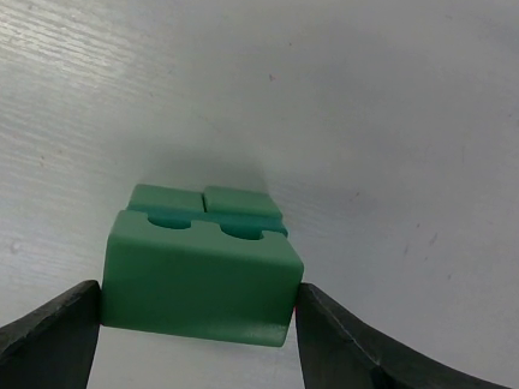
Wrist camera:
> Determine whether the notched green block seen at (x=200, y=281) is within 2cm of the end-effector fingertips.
Yes.
